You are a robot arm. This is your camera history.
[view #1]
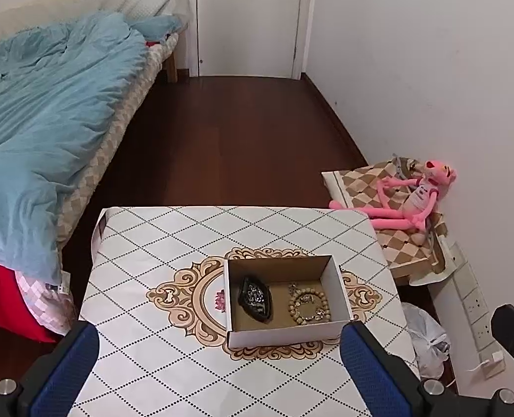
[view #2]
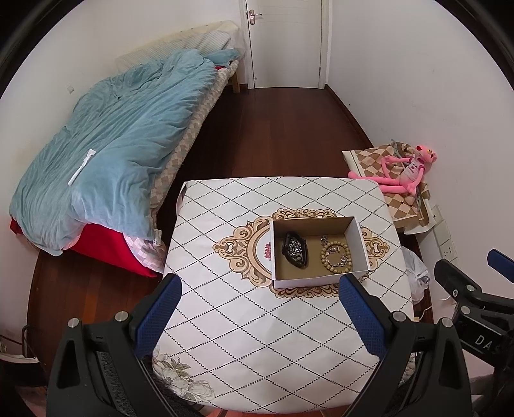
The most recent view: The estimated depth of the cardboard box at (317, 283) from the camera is 14 in.
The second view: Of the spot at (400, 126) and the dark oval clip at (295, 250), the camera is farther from the spot at (400, 126).
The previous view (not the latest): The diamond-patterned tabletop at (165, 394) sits 14 in from the camera.
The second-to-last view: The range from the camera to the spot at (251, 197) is 53 in.
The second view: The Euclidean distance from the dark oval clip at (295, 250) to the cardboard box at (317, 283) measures 3 in.
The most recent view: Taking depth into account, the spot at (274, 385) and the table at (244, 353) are 4 in apart.
